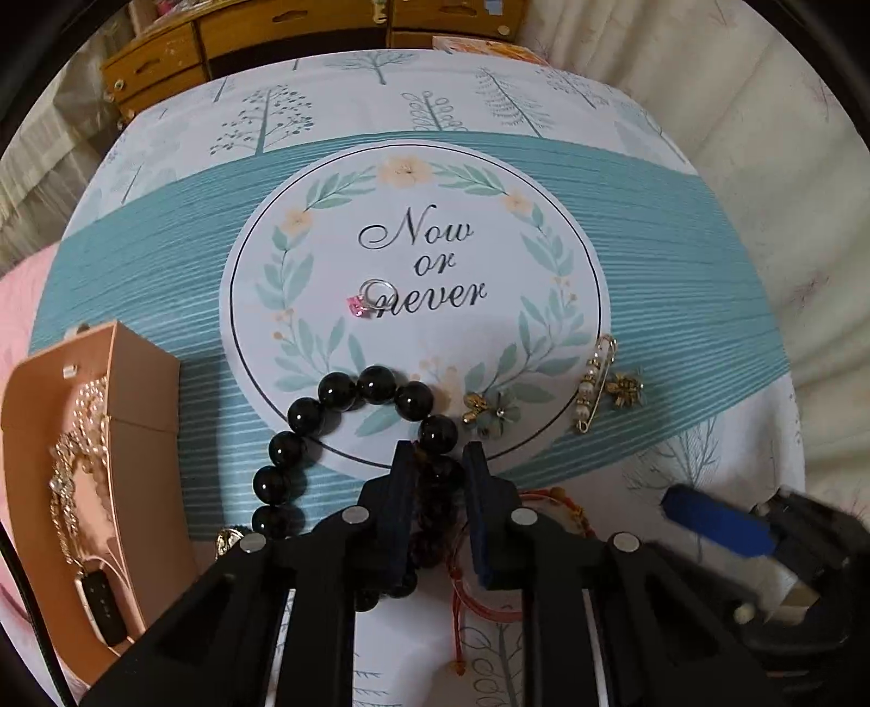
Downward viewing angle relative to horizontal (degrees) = 69 degrees
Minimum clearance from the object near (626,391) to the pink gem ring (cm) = 9.2 cm
